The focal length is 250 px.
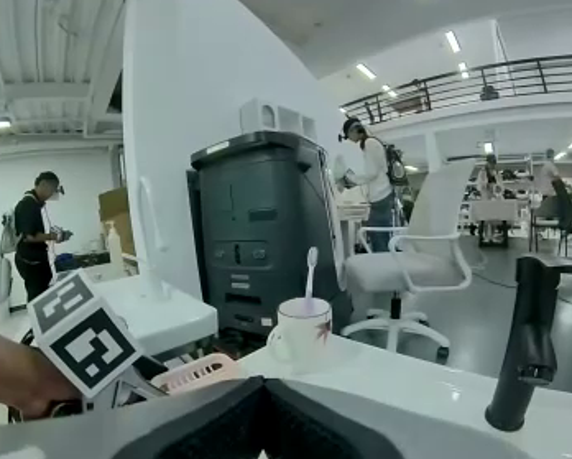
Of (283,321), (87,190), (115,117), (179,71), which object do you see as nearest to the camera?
(283,321)

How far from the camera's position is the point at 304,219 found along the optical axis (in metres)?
0.999

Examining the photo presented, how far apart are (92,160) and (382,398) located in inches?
180.03

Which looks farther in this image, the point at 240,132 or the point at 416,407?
the point at 240,132

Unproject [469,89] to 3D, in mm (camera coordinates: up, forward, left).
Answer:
(3040, 4445, -3874)

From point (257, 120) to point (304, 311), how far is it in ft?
7.695

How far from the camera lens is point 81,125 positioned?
2.997 m

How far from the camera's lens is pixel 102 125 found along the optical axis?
3032 millimetres

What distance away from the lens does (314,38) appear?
210.26 inches

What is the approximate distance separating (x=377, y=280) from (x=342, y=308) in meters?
0.387

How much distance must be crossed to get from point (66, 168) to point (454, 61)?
763.7cm

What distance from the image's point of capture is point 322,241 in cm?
110.7

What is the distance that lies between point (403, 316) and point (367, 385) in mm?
1074

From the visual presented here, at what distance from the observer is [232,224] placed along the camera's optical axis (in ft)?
3.431

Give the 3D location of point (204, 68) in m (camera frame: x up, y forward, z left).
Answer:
(1.501, 2.066, 0.715)

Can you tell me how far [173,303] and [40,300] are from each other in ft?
1.463

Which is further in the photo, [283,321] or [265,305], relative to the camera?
[265,305]

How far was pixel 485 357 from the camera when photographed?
0.887m

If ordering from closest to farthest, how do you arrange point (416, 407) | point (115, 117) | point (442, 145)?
point (416, 407) < point (115, 117) < point (442, 145)

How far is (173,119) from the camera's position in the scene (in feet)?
3.504

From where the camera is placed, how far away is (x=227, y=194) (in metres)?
1.051

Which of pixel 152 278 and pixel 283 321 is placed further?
pixel 152 278

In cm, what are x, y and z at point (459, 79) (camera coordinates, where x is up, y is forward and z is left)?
(326.6, 449.7, -369.6)
